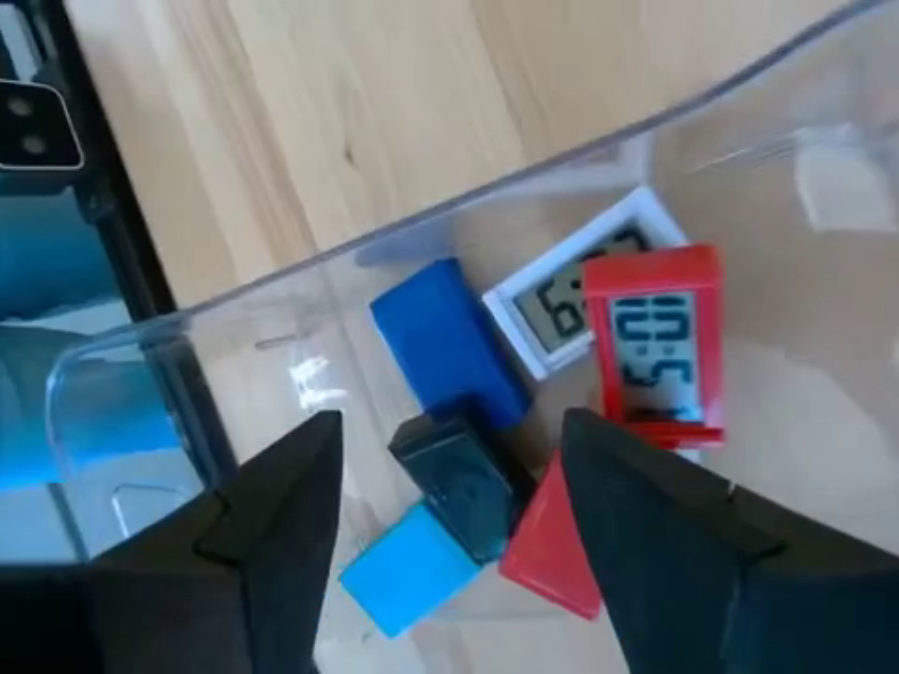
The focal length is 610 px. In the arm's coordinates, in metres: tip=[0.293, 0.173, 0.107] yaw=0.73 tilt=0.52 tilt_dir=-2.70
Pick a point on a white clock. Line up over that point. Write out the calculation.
White clock: pixel (564, 298)
Where the gripper would land: (587, 331)
Gap right in the image ≈ -0.008 m
Gap up in the image ≈ 0.011 m
Image right, in the arm's axes = (cos(yaw), sin(yaw)) = (cos(0.73), sin(0.73)) = (0.745, 0.667)
Image up, in the arm's axes = (-sin(yaw), cos(yaw)) = (-0.667, 0.745)
Move = gap right · image right + gap up · image up = -0.008 · (0.745, 0.667) + 0.011 · (-0.667, 0.745) = (-0.013, 0.003) m
Goal = tip + move = (0.293, 0.173) + (-0.013, 0.003) = (0.280, 0.176) m
Length of the move = √((-0.013)² + 0.003²) = 0.013 m
Lined up already (within 0.02 m)? 0.013 < 0.02, so yes
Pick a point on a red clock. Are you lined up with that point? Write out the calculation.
Red clock: pixel (656, 351)
Where the gripper would land: (587, 331)
Gap right in the image ≈ 0.023 m
Gap up in the image ≈ 0.000 m
Image right, in the arm's axes = (cos(yaw), sin(yaw)) = (cos(0.73), sin(0.73)) = (0.745, 0.667)
Image up, in the arm's axes = (-sin(yaw), cos(yaw)) = (-0.667, 0.745)
Move = gap right · image right + gap up · image up = 0.023 · (0.745, 0.667) + 0.000 · (-0.667, 0.745) = (0.017, 0.015) m
Goal = tip + move = (0.293, 0.173) + (0.017, 0.015) = (0.310, 0.188) m
Length of the move = √(0.017² + 0.015²) = 0.023 m
Lined up (within 0.02 m)? 0.023 ≥ 0.02, so no
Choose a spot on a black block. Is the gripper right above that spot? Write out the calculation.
Black block: pixel (456, 480)
Where the gripper would land: (587, 331)
Gap right in the image ≈ -0.038 m
Gap up in the image ≈ -0.055 m
Image right, in the arm's axes = (cos(yaw), sin(yaw)) = (cos(0.73), sin(0.73)) = (0.745, 0.667)
Image up, in the arm's axes = (-sin(yaw), cos(yaw)) = (-0.667, 0.745)
Move = gap right · image right + gap up · image up = -0.038 · (0.745, 0.667) + (-0.055) · (-0.667, 0.745) = (0.008, -0.066) m
Goal = tip + move = (0.293, 0.173) + (0.008, -0.066) = (0.301, 0.107) m
Length of the move = √(0.008² + (-0.066)²) = 0.066 m
Lined up (within 0.02 m)? 0.066 ≥ 0.02, so no
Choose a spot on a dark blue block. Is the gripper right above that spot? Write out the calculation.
Dark blue block: pixel (448, 337)
Where the gripper would land: (587, 331)
Gap right in the image ≈ -0.048 m
Gap up in the image ≈ -0.007 m
Image right, in the arm's axes = (cos(yaw), sin(yaw)) = (cos(0.73), sin(0.73)) = (0.745, 0.667)
Image up, in the arm's axes = (-sin(yaw), cos(yaw)) = (-0.667, 0.745)
Move = gap right · image right + gap up · image up = -0.048 · (0.745, 0.667) + (-0.007) · (-0.667, 0.745) = (-0.031, -0.037) m
Goal = tip + move = (0.293, 0.173) + (-0.031, -0.037) = (0.262, 0.136) m
Length of the move = √((-0.031)² + (-0.037)²) = 0.048 m
Lined up (within 0.02 m)? 0.048 ≥ 0.02, so no
